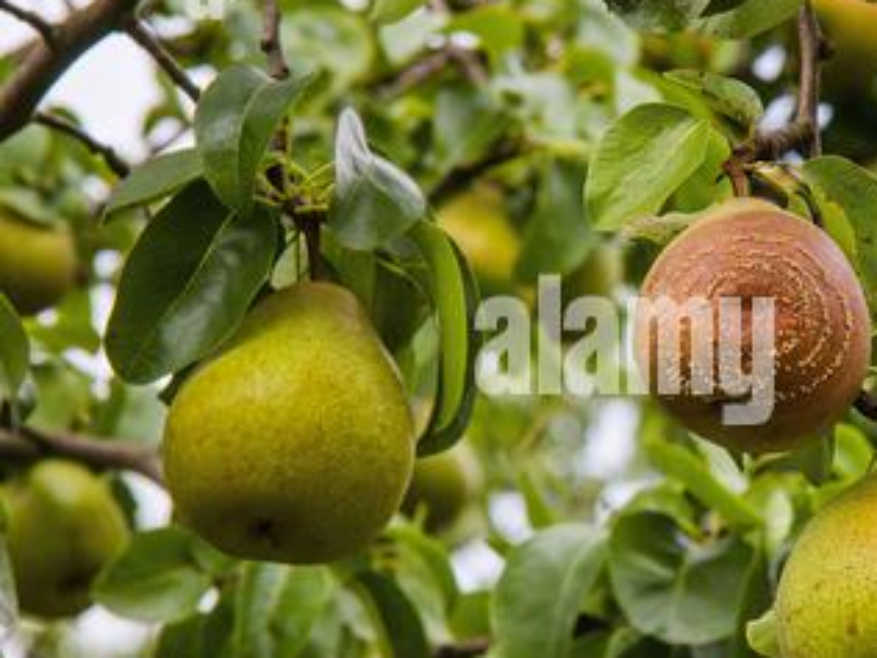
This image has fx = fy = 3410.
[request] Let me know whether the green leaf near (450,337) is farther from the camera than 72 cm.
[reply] yes
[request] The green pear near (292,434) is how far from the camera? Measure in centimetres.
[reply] 93.6
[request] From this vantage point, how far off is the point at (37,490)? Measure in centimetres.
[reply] 142.7
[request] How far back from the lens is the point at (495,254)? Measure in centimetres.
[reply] 156.1
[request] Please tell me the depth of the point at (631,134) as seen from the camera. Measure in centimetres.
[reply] 95.4
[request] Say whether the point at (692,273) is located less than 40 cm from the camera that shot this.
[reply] no
